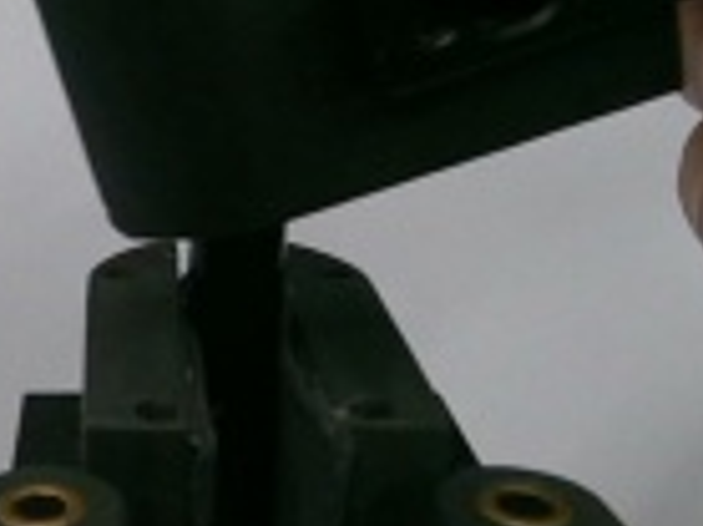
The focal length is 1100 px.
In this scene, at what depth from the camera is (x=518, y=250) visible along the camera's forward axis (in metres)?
0.292

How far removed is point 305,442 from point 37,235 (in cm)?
20.5

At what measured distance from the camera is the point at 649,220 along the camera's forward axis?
30.6 centimetres

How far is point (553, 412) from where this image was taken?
0.846 ft

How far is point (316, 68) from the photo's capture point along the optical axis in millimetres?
63

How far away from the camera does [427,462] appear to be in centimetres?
8.1

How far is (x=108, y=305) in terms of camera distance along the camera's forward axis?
9.3cm

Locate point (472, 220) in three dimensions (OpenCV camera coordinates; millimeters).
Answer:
(29, -11, 298)

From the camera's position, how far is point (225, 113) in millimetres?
75

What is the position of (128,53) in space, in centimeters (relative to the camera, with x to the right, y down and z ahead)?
(-1.5, -1.4, 7.4)

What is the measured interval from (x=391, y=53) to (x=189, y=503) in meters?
0.035

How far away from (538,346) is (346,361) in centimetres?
18.8

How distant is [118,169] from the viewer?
81mm

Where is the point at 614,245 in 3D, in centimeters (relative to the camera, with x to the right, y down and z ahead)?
(6.4, -0.4, 29.8)

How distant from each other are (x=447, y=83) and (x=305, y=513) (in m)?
0.037

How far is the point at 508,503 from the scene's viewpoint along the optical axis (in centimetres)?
7.8

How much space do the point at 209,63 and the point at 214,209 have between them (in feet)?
0.046
